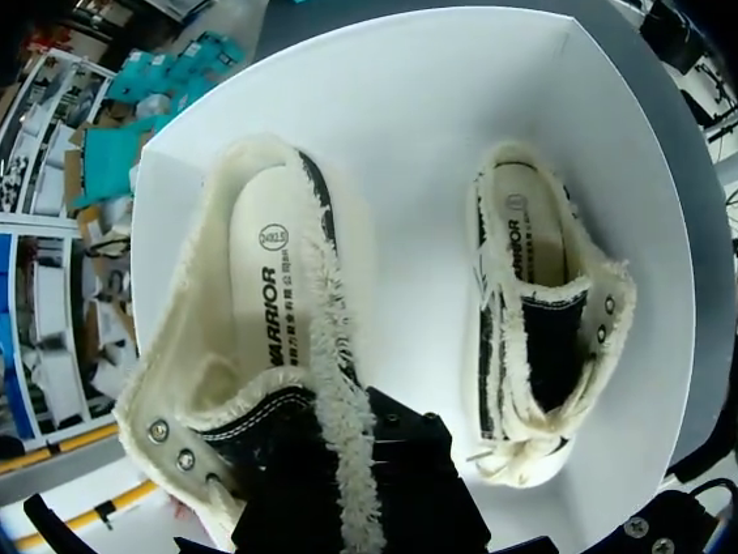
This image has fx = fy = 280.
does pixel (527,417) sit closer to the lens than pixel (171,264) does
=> yes
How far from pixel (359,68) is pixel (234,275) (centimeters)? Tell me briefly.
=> The segment joining pixel (234,275) and pixel (359,68) has a length of 13.6 centimetres.
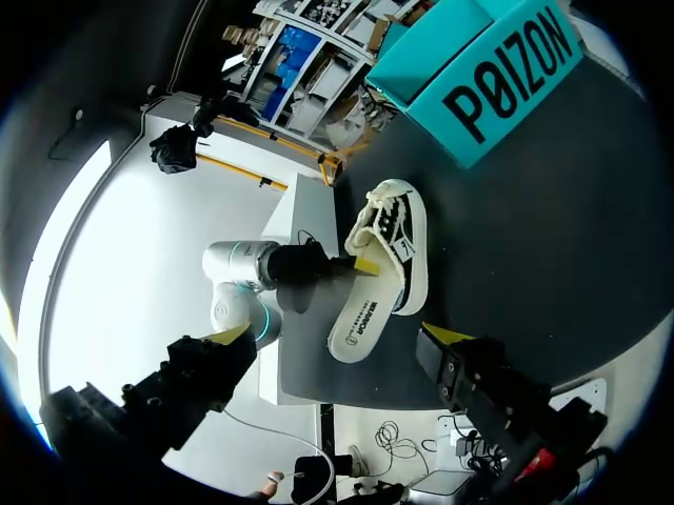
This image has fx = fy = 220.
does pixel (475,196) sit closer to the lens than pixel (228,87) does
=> yes
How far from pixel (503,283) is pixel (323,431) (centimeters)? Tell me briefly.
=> The segment joining pixel (323,431) and pixel (503,283) has a length of 189.8 centimetres.
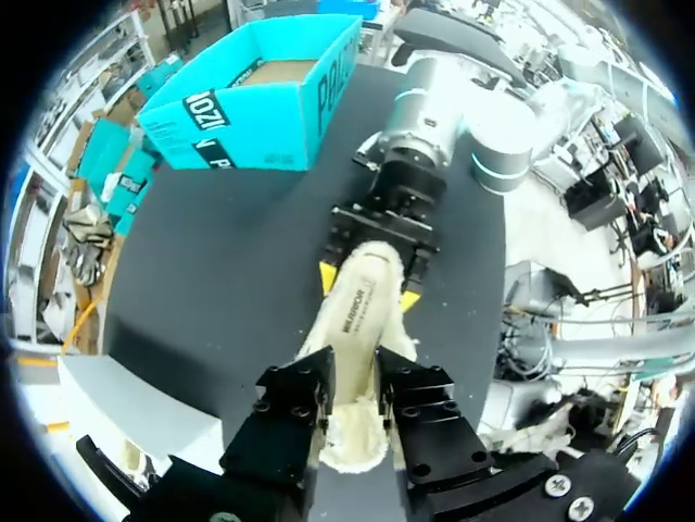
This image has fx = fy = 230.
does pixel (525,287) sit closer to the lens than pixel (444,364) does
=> no
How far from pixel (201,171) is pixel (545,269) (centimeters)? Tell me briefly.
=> The segment joining pixel (545,269) and pixel (201,171) has a length of 127.3 centimetres.
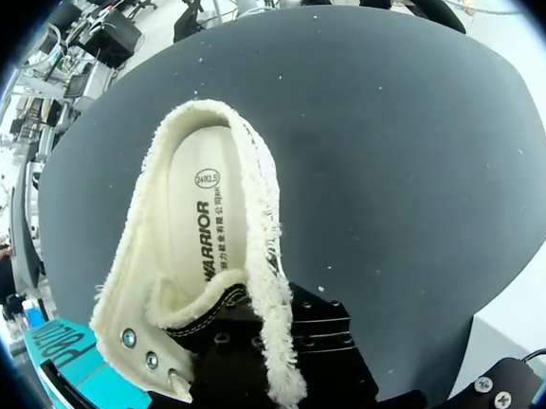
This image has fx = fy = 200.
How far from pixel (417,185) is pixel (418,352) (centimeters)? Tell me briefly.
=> The segment joining pixel (418,352) and pixel (417,185) has a length of 16.1 centimetres.
